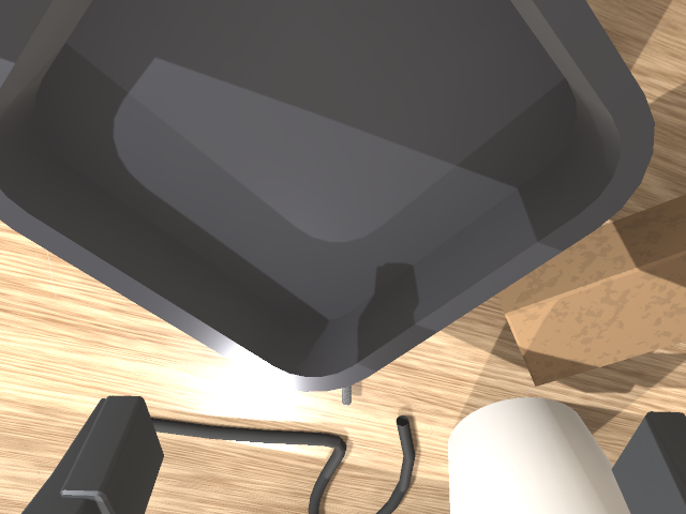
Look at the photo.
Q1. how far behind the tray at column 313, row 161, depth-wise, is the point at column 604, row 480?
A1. 1.4 inches

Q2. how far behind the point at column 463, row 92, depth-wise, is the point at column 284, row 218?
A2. 0.9 inches

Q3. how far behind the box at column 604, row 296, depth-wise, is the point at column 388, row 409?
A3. 2.7 inches

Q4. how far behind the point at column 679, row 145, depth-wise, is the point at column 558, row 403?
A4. 2.7 inches

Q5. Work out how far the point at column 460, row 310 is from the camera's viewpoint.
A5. 5.6 inches

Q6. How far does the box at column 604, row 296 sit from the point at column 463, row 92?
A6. 2.9 inches

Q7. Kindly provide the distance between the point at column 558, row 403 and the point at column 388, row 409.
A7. 2.9 inches

